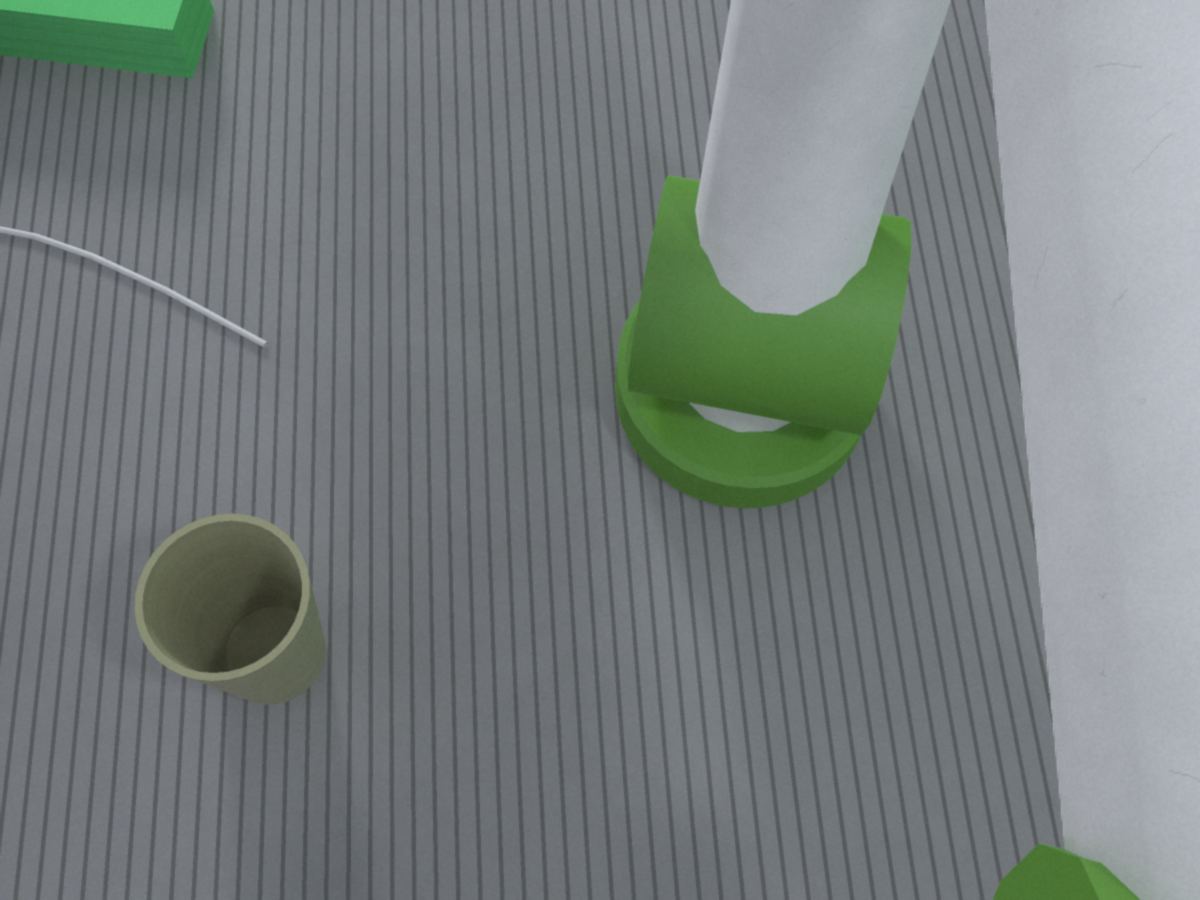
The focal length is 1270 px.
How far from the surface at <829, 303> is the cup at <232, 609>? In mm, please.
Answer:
296 millimetres.
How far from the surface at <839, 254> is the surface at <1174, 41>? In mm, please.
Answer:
290 millimetres.
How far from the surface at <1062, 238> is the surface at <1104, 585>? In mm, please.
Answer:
59 millimetres.
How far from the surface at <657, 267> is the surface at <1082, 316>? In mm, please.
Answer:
313 millimetres.
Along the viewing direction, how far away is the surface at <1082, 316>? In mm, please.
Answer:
211 millimetres.
